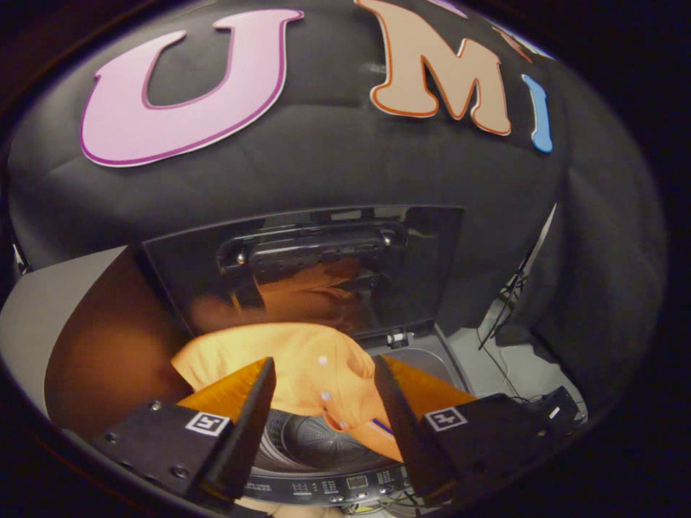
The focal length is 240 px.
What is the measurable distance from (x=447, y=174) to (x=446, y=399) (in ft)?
1.254

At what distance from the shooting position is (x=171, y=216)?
0.846 ft

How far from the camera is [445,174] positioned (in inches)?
13.82

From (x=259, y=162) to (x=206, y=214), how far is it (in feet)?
0.354

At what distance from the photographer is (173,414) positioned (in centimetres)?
4.9

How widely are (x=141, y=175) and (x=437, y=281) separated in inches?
17.77

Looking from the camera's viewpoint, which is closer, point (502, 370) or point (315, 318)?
point (315, 318)

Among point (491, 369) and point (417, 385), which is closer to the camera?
point (417, 385)

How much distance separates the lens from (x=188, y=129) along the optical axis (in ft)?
0.650

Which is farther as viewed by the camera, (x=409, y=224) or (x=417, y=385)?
(x=409, y=224)

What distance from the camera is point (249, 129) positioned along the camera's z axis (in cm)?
23.6

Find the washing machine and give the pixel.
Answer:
[323,439]

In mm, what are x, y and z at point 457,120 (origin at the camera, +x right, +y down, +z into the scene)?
(192, -267, 297)

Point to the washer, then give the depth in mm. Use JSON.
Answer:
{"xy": [431, 356], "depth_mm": 316}

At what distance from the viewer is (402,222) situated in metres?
0.260

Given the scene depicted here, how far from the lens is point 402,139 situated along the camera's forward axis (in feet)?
0.981

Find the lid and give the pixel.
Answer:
(309, 266)

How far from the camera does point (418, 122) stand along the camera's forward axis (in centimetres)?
28.7

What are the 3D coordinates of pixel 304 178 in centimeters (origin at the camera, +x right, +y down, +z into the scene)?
(-5.3, -12.6, 29.8)

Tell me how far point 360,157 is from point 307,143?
7.6 cm
